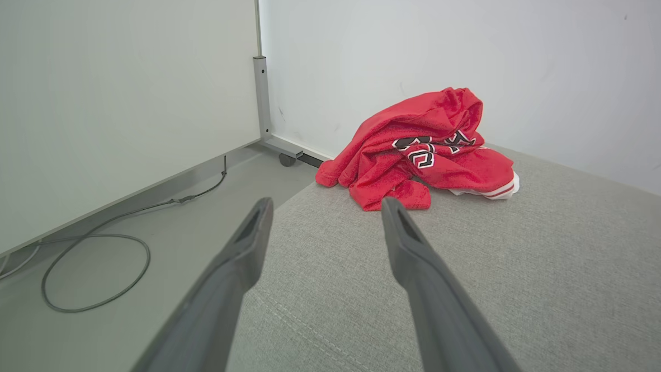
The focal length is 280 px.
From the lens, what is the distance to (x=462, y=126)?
0.342 metres

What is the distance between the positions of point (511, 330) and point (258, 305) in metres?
0.214

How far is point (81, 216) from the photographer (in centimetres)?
60.4

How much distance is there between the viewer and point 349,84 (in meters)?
0.799

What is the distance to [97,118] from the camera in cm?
57.0

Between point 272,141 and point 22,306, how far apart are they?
2.546ft

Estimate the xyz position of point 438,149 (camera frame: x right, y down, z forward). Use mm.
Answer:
(130, -45, 333)

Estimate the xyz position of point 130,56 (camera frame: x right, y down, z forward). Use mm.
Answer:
(-452, -292, 583)

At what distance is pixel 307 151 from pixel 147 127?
50.9 centimetres

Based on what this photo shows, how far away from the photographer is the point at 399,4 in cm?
63.5

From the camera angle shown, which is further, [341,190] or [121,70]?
[121,70]

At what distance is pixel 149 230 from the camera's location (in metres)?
0.722

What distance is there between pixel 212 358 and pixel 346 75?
81.7 cm

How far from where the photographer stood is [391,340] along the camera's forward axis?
0.223m

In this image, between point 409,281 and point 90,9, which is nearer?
point 409,281

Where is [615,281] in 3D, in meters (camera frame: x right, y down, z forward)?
(0.261, 0.087, 0.247)

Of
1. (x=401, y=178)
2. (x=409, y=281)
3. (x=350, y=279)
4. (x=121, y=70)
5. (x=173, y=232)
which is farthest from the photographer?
(x=173, y=232)

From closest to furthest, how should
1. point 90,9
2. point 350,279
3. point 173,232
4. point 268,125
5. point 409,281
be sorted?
point 409,281
point 350,279
point 90,9
point 173,232
point 268,125

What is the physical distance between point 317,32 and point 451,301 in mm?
862

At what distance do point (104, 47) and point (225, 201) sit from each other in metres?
0.482

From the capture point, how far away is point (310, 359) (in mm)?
221

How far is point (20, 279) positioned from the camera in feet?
1.795

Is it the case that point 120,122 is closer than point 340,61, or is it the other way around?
point 120,122
